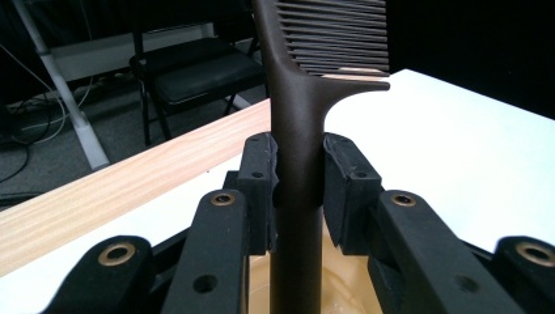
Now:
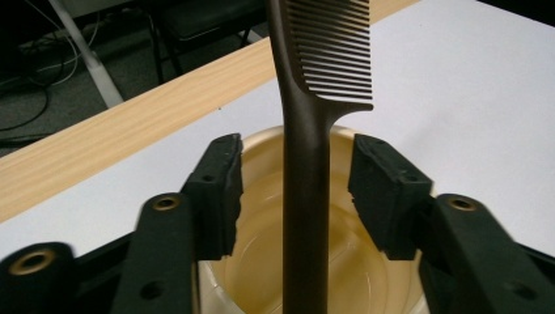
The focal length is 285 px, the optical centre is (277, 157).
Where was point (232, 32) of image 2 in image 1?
[219, 96]
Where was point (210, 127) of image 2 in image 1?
[198, 189]
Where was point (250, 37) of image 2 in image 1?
[237, 101]
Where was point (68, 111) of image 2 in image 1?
[48, 170]
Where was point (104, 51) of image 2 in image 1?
[92, 111]
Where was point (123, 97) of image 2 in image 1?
[108, 156]
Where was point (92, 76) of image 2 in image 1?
[78, 135]
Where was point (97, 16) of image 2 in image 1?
[90, 80]
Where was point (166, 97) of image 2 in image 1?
[157, 159]
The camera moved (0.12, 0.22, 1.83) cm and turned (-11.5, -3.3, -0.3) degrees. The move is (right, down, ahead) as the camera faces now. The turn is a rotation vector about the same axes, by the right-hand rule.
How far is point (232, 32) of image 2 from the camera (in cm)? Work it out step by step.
Match in image 1: (219, 96)
Lens distortion: small
Without the rotation = (219, 96) rotated by (11.5, 3.3, 0.3) degrees = (233, 33)
Disparity in x = 233 - 232 = 1 px, too small to triangulate
Depth by eye ≈ 88.2 cm
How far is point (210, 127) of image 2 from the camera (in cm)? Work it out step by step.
Match in image 1: (198, 189)
Lens distortion: small
Without the rotation = (198, 189) rotated by (11.5, 3.3, 0.3) degrees = (216, 131)
Disparity in x = 216 - 210 = 6 px, too small to triangulate
Depth by eye ≈ 25.9 cm
